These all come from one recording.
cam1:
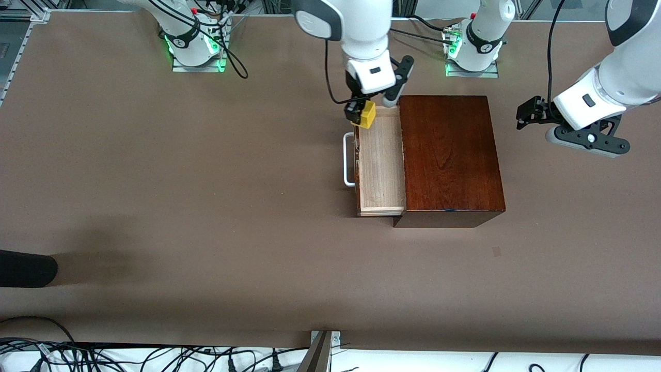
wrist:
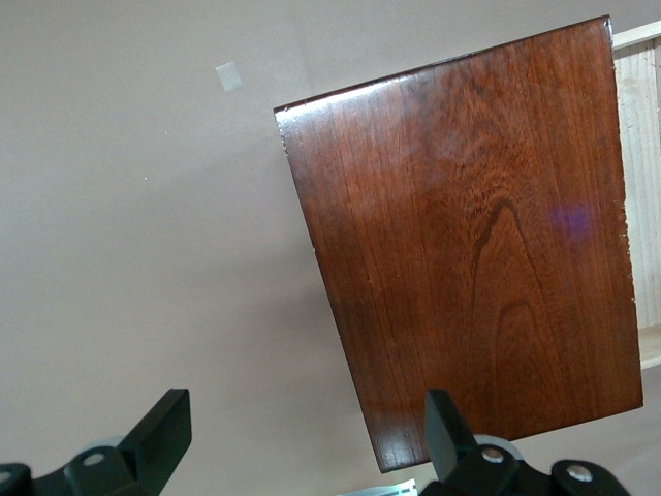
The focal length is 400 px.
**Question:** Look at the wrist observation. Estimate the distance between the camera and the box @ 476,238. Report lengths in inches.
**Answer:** 12.9 in.

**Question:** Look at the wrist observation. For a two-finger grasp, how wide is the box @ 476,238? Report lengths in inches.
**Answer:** 9.9 in.

